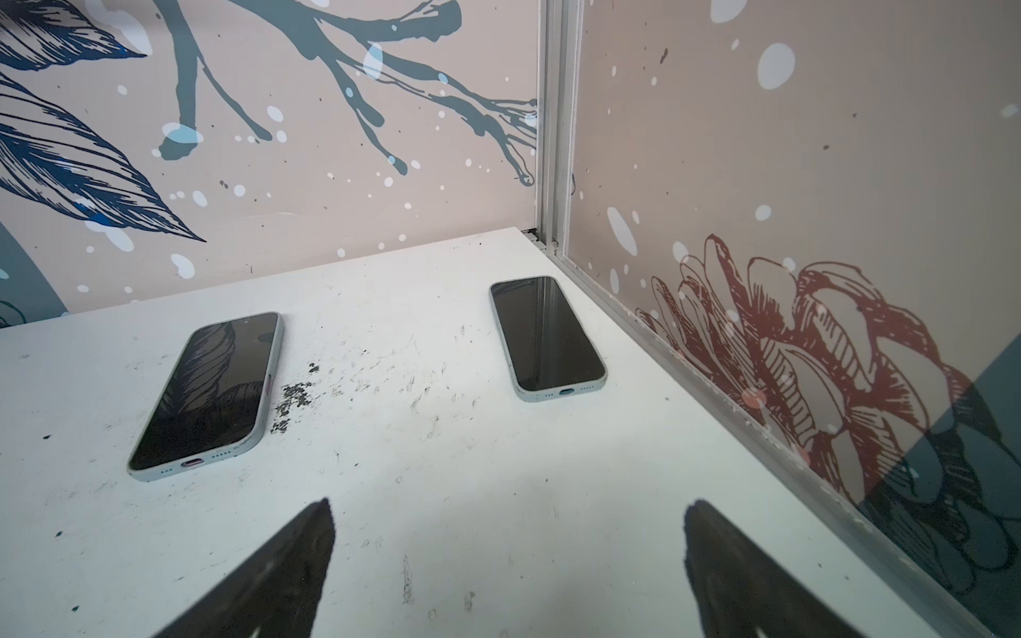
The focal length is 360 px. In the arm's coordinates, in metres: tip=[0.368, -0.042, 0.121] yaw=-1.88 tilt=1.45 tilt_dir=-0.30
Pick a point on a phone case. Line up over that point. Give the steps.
Phone case: at (214, 455)
Where the gripper would land: below the picture
Offset right in the picture ≈ -0.194 m
Offset up in the picture ≈ 0.098 m
Picture right, in the arm's axes = (cos(yaw), sin(yaw)) = (cos(-1.88), sin(-1.88)) = (-0.304, -0.953)
Picture up, in the arm's axes = (-sin(yaw), cos(yaw)) = (0.953, -0.304)
Move = offset right × picture right + offset up × picture up = -0.194 × (-0.304, -0.953) + 0.098 × (0.953, -0.304) = (0.152, 0.155) m
Target = tip + move = (0.368, -0.042) + (0.152, 0.155) = (0.520, 0.113) m
Distance to move = √(0.152² + 0.155²) = 0.217 m
Lined up to begin with (within 0.02 m)? 0.217 ≥ 0.02, so no
